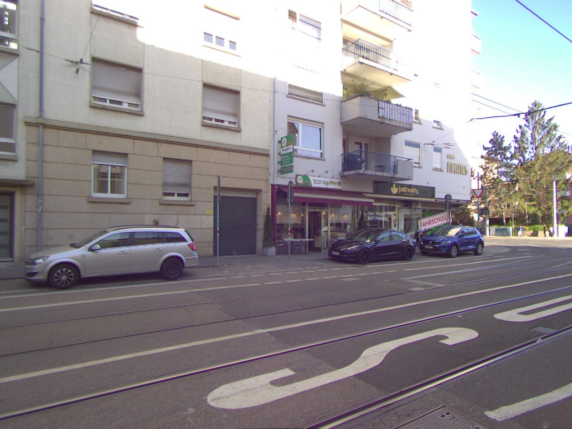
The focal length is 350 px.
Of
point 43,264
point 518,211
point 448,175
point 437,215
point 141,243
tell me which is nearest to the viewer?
point 43,264

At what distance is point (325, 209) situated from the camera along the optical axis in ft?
63.7

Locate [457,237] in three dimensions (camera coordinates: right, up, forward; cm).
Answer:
(884, -113, 1822)

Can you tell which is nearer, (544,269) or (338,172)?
(544,269)

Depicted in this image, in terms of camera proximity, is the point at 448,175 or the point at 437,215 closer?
the point at 448,175

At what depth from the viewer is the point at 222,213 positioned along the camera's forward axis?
51.7ft

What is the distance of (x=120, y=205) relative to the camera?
42.9ft

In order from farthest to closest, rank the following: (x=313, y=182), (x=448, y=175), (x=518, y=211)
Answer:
1. (x=518, y=211)
2. (x=448, y=175)
3. (x=313, y=182)

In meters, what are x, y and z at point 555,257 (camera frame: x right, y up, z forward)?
(11.63, -1.78, 15.22)

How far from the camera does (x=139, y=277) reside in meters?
10.0

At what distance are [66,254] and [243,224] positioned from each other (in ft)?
27.4

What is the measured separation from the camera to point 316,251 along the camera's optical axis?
1750 cm

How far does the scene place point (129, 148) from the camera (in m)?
13.3

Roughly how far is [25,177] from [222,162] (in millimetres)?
6980

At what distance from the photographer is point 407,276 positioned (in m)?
9.74

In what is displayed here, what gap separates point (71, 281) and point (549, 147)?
204ft

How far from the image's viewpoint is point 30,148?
11564mm

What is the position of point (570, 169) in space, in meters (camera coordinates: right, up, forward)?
(47.26, 7.12, 58.80)

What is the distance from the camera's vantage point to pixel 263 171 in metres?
16.5

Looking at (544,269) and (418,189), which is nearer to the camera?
(544,269)

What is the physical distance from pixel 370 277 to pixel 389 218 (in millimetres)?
14221

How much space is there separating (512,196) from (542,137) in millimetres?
13070

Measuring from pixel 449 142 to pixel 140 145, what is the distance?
20940mm
